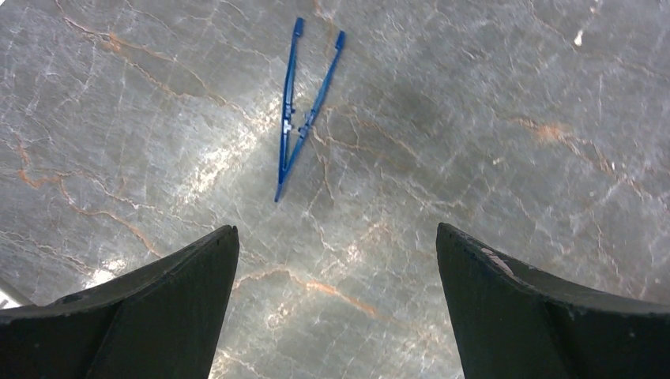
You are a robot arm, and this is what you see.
camera to the blue tweezers at pixel [318, 102] distance pls
Give it in mm. A rough figure will do.
204 millimeters

Please compare point [635, 174] and point [540, 273] and say which is nearer to the camera.
point [540, 273]

Tell me the distance from the camera to point [536, 103]. Give it in mm. A rough figure will do.
212 millimeters

How long would a straight line from point [540, 273] to point [267, 134] be, in mm? A rough figure will do.
164 millimeters

Find the depth of point [408, 301]. Give it in mm. A rough figure will do.
240 millimeters

Check whether the distance from the camera to point [528, 215] is below 130 millimeters. Reply YES or NO.
NO

How far away from the viewer does point [267, 134] sit, in mm? A rough figure will do.
210 millimeters

